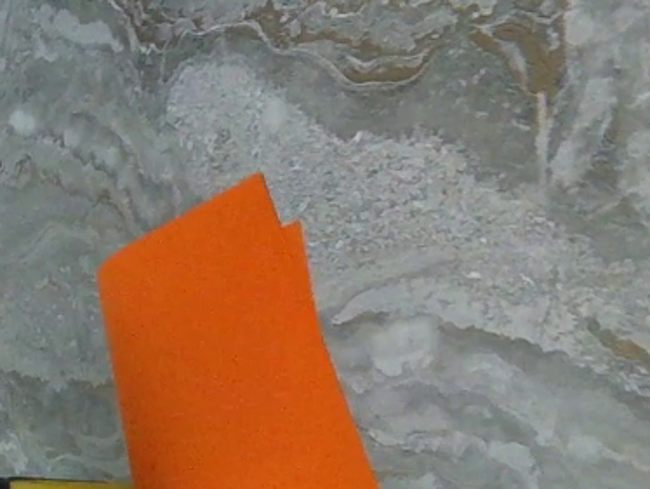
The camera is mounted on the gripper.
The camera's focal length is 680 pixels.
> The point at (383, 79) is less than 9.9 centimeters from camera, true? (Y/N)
N
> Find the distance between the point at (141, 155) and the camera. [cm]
29.0 centimeters
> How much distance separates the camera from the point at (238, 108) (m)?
0.248 meters
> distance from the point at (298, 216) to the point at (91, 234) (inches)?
5.3 inches
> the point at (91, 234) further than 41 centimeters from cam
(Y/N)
N
